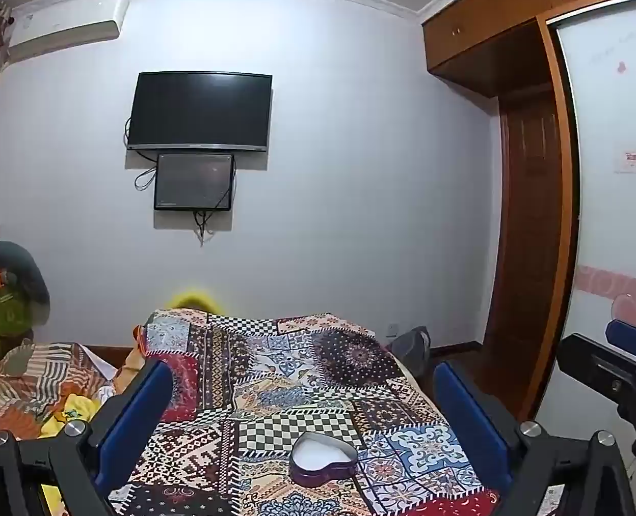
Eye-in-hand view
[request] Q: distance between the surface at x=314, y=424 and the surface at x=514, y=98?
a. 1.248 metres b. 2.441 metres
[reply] b.
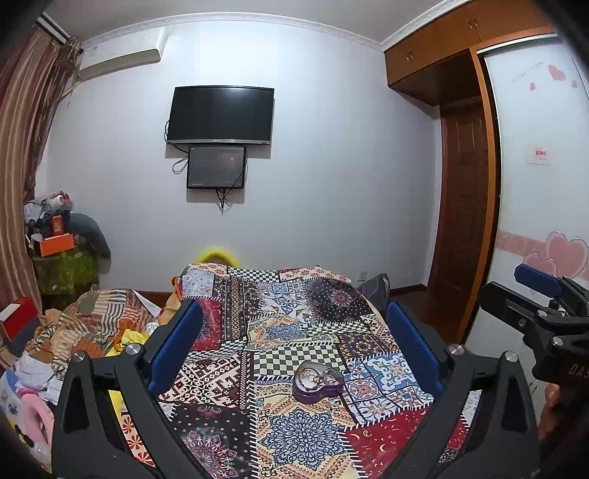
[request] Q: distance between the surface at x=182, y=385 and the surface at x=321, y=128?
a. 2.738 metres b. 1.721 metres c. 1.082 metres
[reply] b.
